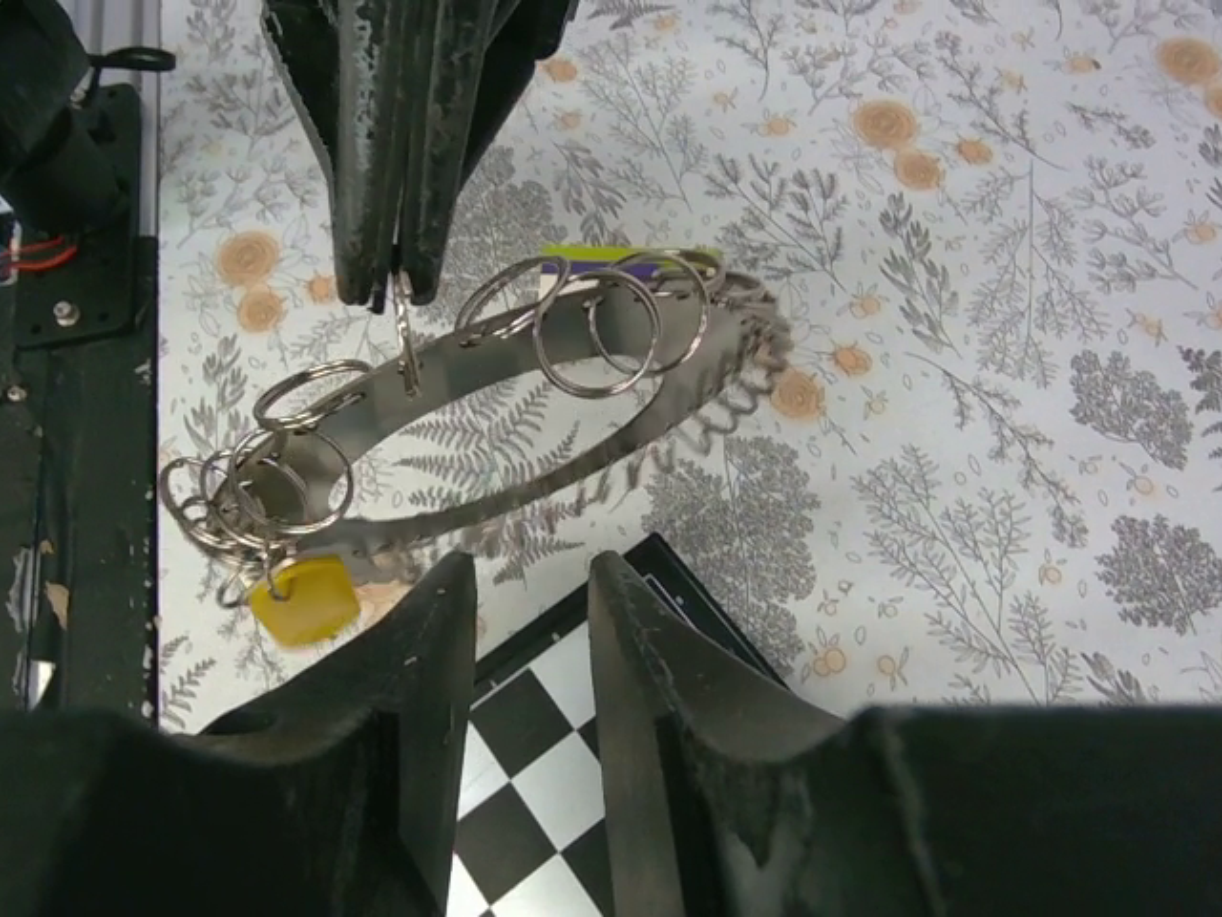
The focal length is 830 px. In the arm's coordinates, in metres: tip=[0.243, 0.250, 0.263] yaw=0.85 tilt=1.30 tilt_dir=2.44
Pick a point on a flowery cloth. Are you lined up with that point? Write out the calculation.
Flowery cloth: at (1007, 516)
Spot straight below the gripper: (563, 728)
Offset right in the image ≈ 0.224 m
Offset up in the image ≈ 0.102 m
Image right, in the arm's axes = (cos(yaw), sin(yaw)) = (cos(0.85), sin(0.85)) = (0.660, 0.751)
Image up, in the arm's axes = (-sin(yaw), cos(yaw)) = (-0.751, 0.660)
Move = offset right × image right + offset up × image up = 0.224 × (0.660, 0.751) + 0.102 × (-0.751, 0.660) = (0.071, 0.236) m
Goal = tip + move = (0.243, 0.250) + (0.071, 0.236) = (0.314, 0.486) m
Length of the move = √(0.071² + 0.236²) = 0.246 m
Lined up (within 0.02 m)? 0.246 ≥ 0.02, so no
